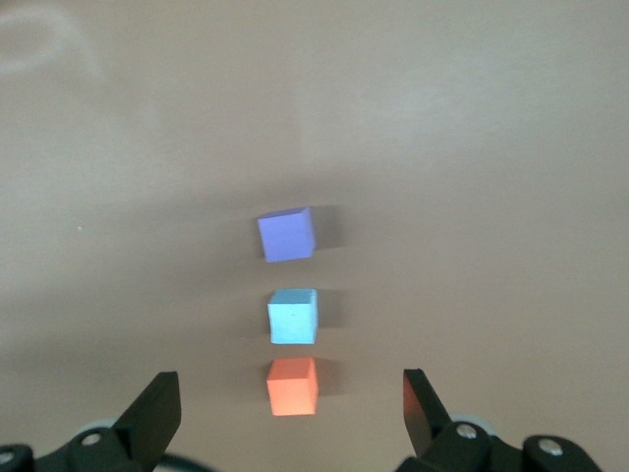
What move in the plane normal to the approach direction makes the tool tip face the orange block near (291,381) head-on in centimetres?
To line the gripper up with the orange block near (291,381), it should move 2.3 centimetres to the left and 19.5 centimetres down.
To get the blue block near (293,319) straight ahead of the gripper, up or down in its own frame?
To aim directly at the blue block near (293,319), the end effector must shift, in its own frame, down.
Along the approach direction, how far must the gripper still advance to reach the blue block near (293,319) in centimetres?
Only counting the approach direction, the blue block near (293,319) is forward of the fingertip plane by 35.8 centimetres.
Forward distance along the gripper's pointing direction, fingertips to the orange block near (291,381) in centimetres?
Measured along the approach axis, the fingertips are short of the orange block near (291,381) by 37.3 centimetres.
